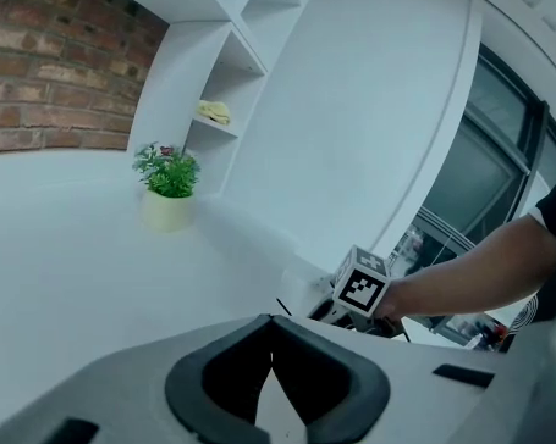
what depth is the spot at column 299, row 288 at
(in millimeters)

625 mm

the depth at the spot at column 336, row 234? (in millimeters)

947 mm

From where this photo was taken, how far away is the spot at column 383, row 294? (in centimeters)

24.0 cm

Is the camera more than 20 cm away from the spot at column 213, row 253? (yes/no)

Yes

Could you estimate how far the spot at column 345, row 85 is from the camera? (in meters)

0.762 m

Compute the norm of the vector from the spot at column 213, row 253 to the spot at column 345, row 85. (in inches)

37.5 in

